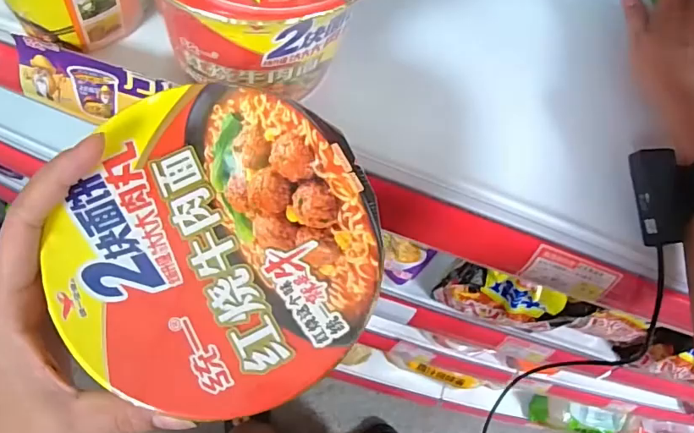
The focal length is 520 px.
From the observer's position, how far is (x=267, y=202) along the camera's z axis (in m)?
0.207

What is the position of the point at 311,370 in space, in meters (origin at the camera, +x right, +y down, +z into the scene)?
(-0.014, 0.056, 0.185)

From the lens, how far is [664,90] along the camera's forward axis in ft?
1.133

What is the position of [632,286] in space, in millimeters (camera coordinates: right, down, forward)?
(234, 60, 380)

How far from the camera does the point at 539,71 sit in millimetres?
391

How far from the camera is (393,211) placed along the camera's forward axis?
34.9 cm

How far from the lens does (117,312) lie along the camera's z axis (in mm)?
182

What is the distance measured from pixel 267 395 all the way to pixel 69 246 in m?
0.097

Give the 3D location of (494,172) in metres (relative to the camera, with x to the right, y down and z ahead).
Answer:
(0.102, -0.031, 0.352)

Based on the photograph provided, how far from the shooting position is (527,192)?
34.8cm

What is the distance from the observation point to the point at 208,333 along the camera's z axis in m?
0.184

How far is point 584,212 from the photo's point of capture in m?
0.346

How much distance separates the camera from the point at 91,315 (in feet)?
0.589
